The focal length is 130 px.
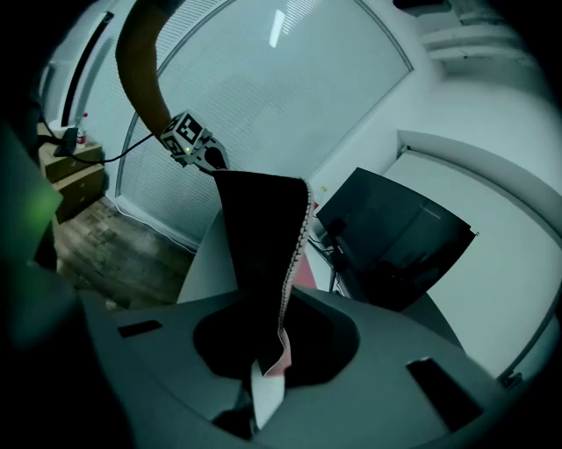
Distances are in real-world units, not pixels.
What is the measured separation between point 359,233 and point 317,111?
70.1 centimetres

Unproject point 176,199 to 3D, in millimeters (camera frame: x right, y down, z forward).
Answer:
(-740, -156, 786)

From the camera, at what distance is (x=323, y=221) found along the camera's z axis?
712 mm

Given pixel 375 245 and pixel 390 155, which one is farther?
pixel 390 155

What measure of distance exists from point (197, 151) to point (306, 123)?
2.126 feet

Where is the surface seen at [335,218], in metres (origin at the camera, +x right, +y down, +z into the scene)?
(0.272, -0.014, 0.643)

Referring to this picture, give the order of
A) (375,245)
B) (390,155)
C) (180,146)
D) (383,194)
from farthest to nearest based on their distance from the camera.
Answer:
(390,155) > (383,194) > (375,245) > (180,146)

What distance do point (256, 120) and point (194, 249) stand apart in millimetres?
1071

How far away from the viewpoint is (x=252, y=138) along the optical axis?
658 mm

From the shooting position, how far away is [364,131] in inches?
27.49

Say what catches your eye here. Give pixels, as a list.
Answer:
- mat [264,253]

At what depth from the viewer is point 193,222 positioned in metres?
0.907

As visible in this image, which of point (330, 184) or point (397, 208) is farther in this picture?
point (330, 184)

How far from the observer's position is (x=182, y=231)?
935 millimetres

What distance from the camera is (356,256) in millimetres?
457

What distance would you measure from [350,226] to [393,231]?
0.188 metres

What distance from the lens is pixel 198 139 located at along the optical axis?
0.812 ft

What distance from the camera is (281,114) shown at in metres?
0.608
